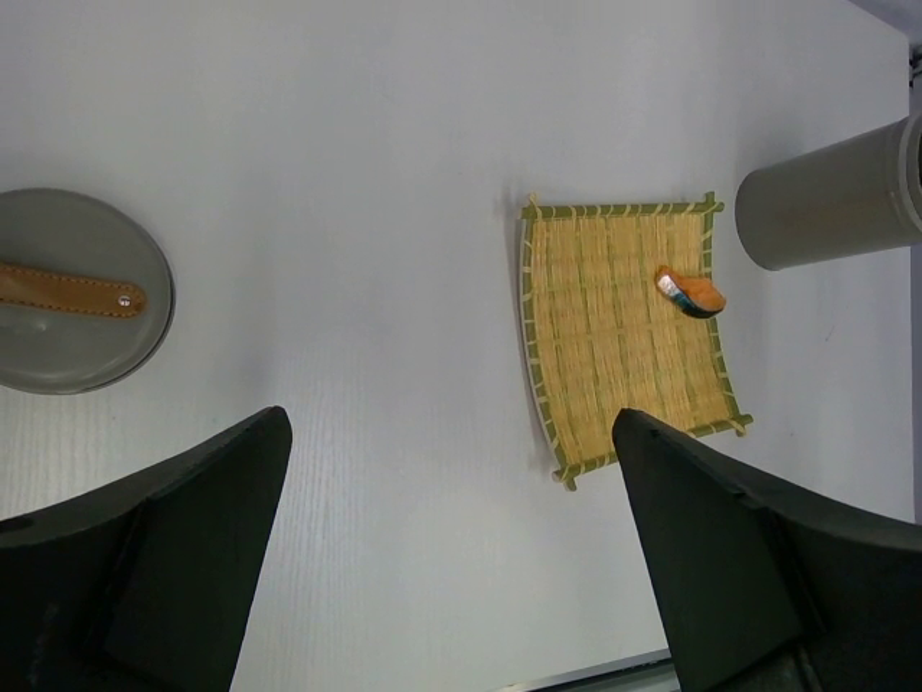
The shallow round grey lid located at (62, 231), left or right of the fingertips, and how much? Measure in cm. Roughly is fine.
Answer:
Roughly 21cm to the left.
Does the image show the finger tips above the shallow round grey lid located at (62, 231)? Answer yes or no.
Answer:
No.
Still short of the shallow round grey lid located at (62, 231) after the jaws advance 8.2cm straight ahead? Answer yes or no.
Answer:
Yes.
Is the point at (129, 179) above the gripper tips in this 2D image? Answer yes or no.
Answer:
Yes.
